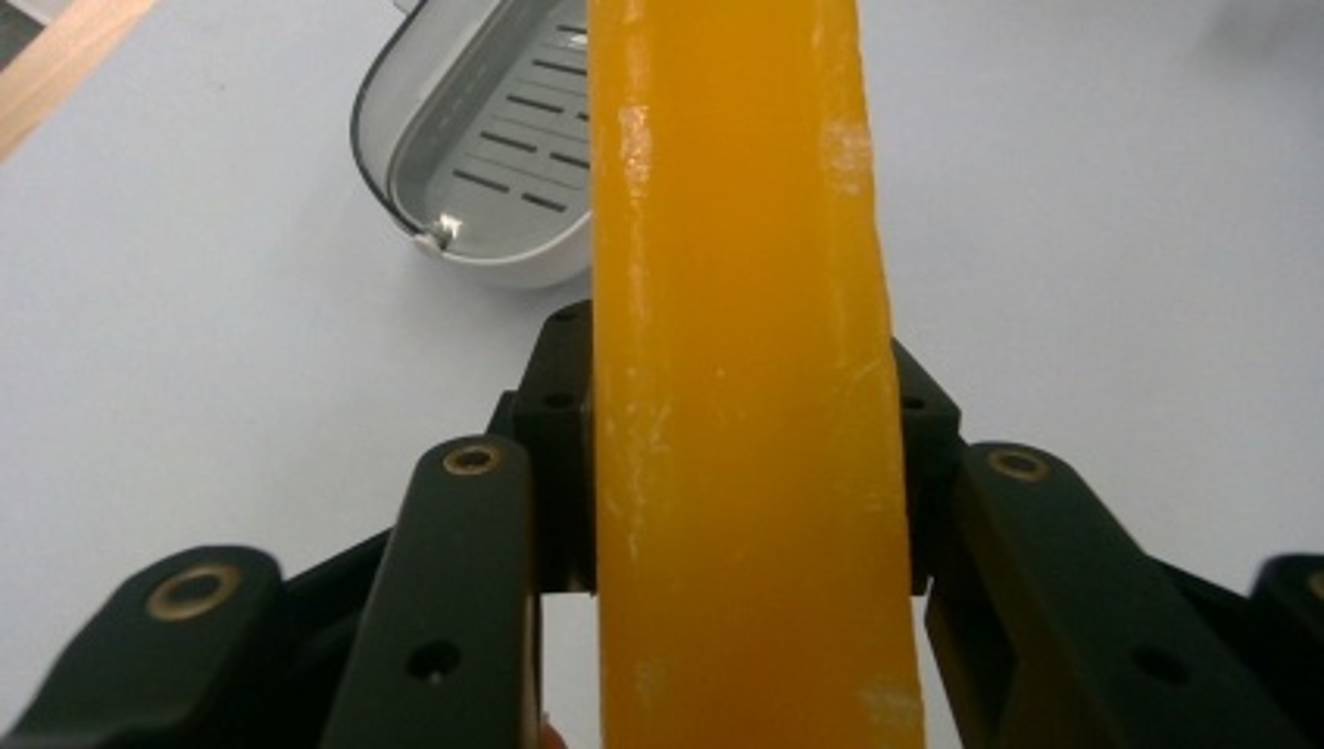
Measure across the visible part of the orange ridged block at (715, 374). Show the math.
True size ≈ 3.3 cm
Edge pixels: (595, 378), (892, 369)
Apparent size = √((892 − 595)² + (378 − 369)²) = 297 px
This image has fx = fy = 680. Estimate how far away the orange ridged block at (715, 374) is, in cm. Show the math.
Depth = focal length × true size / apparent size = 680 × 3.3 / 297 = 7.6 cm
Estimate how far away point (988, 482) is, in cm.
7.4
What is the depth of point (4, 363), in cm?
24.6
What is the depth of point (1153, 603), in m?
0.057
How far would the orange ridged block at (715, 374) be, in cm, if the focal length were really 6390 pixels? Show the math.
Depth = focal length × true size / apparent size = 6390 × 3.3 / 297 = 71.0 cm
